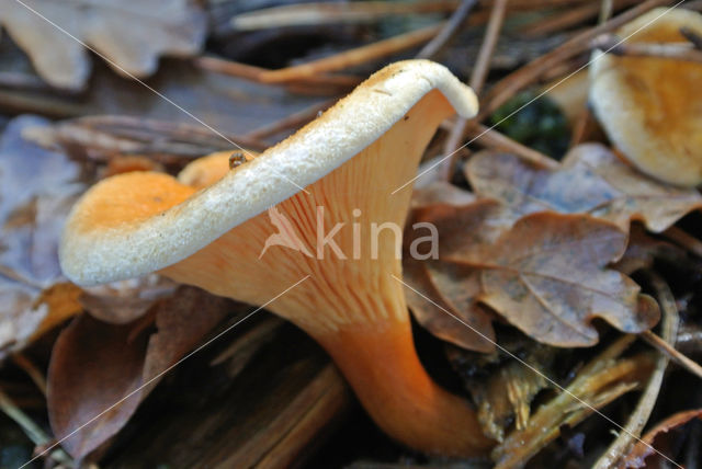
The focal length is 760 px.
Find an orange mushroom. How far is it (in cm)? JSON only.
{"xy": [317, 261], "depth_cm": 9.8}
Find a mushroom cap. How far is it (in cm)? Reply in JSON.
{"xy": [244, 189], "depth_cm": 7.9}
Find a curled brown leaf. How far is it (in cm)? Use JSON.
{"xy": [120, 366], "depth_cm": 11.7}
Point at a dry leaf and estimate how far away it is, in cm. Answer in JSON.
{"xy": [553, 275], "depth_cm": 11.4}
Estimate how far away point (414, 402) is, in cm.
11.6
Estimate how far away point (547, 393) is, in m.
0.112
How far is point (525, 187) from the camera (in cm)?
12.8
